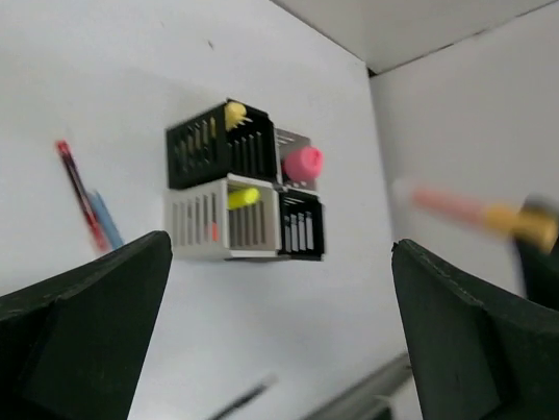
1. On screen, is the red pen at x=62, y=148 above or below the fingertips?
In the photo, the red pen at x=62, y=148 is above the fingertips.
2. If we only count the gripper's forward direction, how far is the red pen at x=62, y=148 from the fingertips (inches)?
8 in in the pointing direction.
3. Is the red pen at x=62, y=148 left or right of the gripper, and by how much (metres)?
For the red pen at x=62, y=148: 0.22 m to the left.
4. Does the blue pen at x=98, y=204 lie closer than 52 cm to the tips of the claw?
Yes
